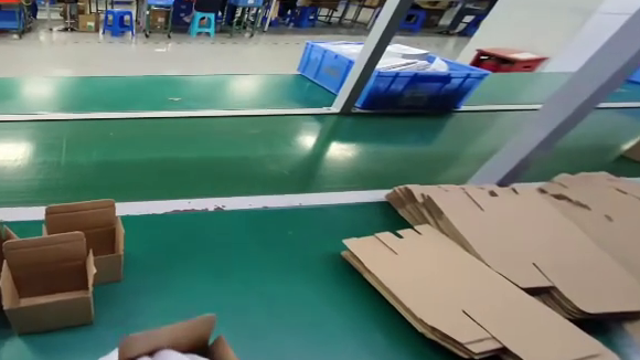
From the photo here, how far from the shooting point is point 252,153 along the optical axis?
1188 millimetres

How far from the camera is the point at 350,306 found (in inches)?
23.08

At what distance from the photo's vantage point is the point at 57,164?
904 mm

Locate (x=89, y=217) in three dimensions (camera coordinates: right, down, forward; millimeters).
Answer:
(-265, 79, 402)

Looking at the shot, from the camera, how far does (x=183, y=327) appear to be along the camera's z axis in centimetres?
33.6

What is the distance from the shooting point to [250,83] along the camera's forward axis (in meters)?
5.14

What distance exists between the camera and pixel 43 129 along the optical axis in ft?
2.60

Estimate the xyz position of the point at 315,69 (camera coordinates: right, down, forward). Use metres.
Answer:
(0.019, -0.553, 1.467)

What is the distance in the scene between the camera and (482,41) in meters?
4.12

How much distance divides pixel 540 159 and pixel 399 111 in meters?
0.49

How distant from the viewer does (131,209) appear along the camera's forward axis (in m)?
0.58

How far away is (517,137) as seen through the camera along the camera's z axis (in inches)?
36.10

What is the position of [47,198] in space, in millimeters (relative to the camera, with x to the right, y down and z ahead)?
(-833, 131, 985)
